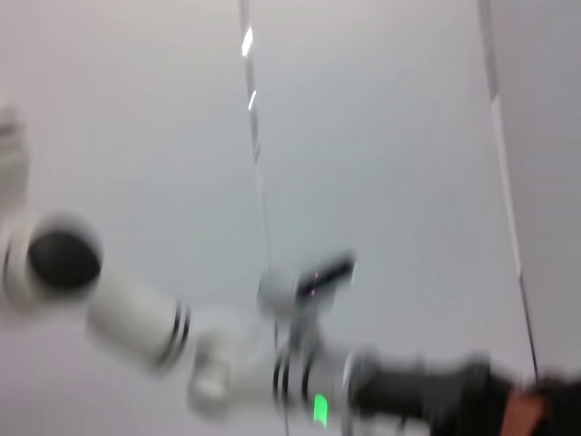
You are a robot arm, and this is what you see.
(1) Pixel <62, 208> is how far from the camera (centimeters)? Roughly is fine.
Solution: 80
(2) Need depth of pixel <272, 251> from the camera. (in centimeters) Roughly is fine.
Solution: 84
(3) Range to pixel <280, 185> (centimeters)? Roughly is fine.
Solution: 85
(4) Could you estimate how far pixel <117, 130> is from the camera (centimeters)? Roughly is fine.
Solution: 82
